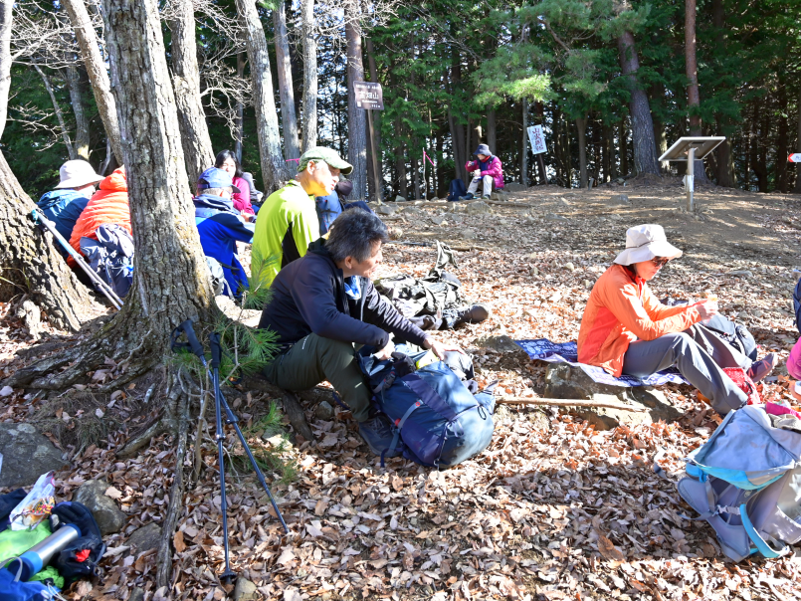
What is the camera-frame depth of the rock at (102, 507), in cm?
281.6
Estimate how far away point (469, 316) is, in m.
5.527
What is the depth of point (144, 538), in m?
2.777
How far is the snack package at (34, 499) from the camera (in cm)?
253.5
